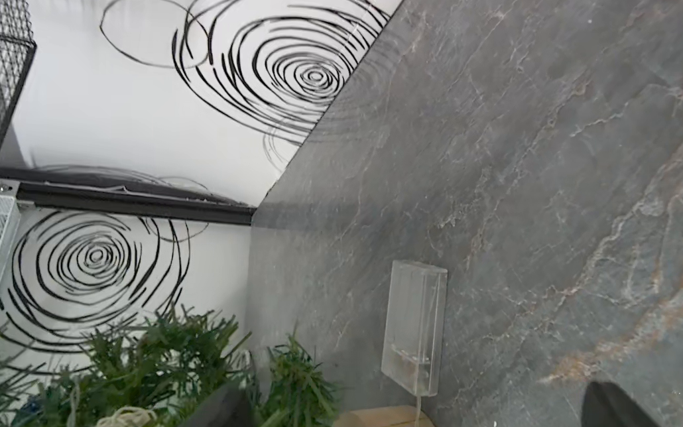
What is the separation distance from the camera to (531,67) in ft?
0.82

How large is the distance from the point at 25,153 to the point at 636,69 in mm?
897

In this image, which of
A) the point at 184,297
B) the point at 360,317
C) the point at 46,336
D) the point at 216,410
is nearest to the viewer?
the point at 216,410

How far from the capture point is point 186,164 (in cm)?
84.2

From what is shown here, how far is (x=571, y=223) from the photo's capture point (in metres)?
0.21

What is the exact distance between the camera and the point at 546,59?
23.8 cm

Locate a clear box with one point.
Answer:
[412,329]

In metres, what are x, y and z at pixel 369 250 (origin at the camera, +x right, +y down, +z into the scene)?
(0.029, 0.031, 0.428)

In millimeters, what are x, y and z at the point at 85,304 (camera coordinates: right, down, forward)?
(-412, 132, 844)

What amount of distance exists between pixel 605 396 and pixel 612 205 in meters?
0.14

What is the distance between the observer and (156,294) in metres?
0.89

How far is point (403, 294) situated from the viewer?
350 millimetres

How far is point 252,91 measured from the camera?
0.64 m

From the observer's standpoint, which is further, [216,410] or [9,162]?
[9,162]

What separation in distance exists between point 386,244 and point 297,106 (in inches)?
13.28

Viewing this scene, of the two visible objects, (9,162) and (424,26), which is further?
(9,162)

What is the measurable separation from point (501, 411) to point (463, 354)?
0.04 metres

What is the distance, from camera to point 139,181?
35.55 inches
